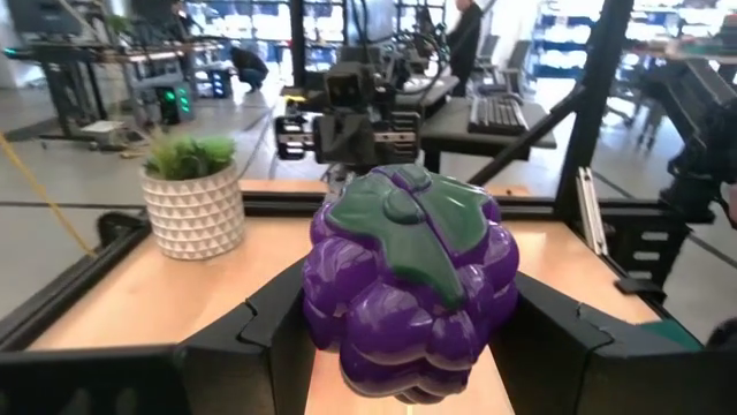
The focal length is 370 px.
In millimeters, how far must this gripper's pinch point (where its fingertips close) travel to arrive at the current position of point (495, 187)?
766

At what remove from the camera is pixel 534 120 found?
104.5 centimetres

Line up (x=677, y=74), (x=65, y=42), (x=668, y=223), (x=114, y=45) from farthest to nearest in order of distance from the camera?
(x=114, y=45) > (x=65, y=42) > (x=677, y=74) > (x=668, y=223)

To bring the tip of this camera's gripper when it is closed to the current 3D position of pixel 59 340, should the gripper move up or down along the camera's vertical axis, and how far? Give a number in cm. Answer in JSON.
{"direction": "down", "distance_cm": 12.1}

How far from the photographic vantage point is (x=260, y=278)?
1.663 feet

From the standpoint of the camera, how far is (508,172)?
0.933 m

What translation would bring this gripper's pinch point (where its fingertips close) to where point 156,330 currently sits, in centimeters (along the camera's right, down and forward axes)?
(-25.2, 11.5, 30.6)

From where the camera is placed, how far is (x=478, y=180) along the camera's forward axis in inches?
25.79

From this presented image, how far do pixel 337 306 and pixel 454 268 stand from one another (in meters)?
0.025

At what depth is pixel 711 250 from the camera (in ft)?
7.371

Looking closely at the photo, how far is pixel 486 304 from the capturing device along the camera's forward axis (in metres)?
0.076

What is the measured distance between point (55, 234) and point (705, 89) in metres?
2.955

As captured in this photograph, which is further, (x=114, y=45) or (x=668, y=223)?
(x=114, y=45)

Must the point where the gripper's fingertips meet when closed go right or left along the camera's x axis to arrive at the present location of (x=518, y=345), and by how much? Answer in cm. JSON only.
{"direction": "right", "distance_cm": 2.3}

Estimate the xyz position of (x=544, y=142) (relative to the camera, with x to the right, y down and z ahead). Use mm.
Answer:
(424, -168, 912)

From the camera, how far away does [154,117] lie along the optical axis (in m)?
4.367

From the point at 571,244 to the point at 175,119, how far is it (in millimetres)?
4830

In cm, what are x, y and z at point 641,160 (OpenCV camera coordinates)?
(269.8, -49.9, 367.9)

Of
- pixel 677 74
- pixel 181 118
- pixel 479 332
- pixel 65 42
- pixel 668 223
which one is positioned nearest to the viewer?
pixel 479 332

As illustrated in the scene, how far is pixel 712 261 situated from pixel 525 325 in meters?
2.864

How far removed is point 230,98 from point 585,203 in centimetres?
534.7

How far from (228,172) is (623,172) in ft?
12.579

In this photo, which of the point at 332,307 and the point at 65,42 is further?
the point at 65,42

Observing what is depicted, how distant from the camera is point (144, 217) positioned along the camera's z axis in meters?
0.604

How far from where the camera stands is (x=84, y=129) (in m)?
3.764

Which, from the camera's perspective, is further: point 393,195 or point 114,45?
point 114,45

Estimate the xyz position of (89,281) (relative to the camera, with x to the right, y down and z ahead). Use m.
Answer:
(-0.364, 0.091, 0.476)
